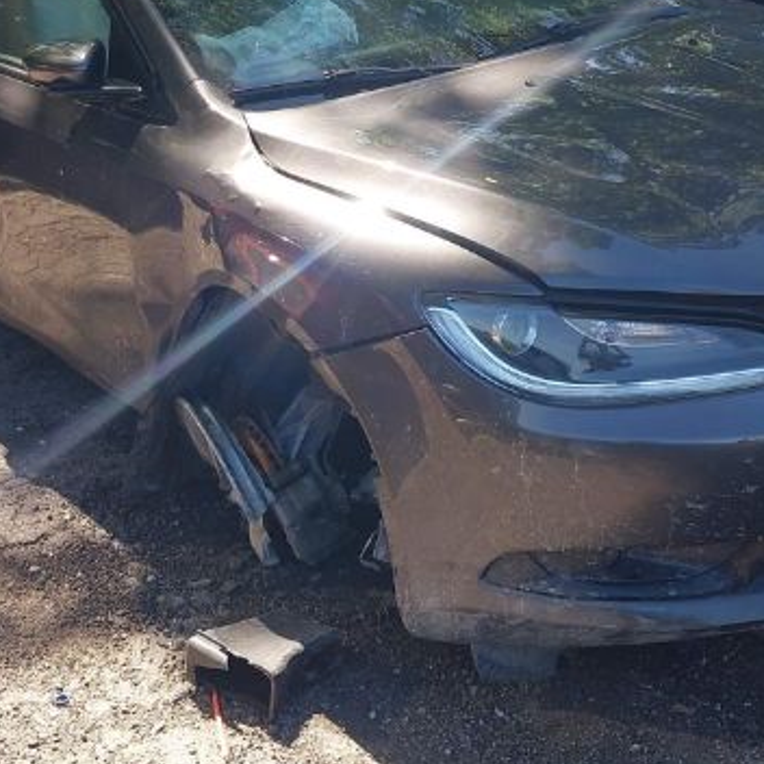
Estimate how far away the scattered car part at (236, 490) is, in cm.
347.7
